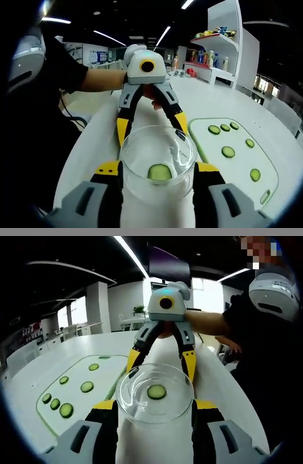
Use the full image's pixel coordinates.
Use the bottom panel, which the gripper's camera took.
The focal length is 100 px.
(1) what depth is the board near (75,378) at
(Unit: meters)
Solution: Maybe 0.19 meters.
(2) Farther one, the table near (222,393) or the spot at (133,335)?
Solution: The spot at (133,335), I'd say.
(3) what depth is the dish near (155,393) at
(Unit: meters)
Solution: It's roughly 0.15 meters from the lens.
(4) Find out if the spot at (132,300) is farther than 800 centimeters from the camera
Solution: No
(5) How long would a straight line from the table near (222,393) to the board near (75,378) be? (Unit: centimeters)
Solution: roughly 33 centimeters
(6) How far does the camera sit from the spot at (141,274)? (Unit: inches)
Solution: I'd say 142 inches.
